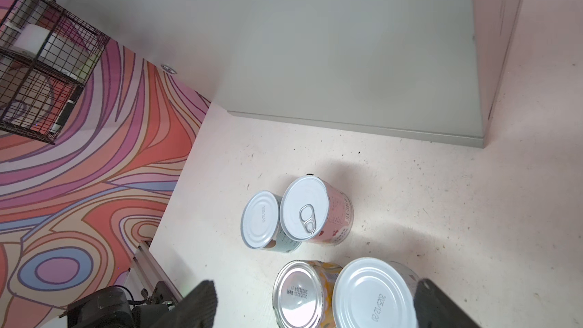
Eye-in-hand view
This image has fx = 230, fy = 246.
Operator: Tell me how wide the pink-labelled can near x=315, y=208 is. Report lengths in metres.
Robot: 0.093 metres
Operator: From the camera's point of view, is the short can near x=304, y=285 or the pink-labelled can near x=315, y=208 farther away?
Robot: the pink-labelled can
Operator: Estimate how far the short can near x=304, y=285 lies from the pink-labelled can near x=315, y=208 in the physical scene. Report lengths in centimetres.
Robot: 7.7 centimetres
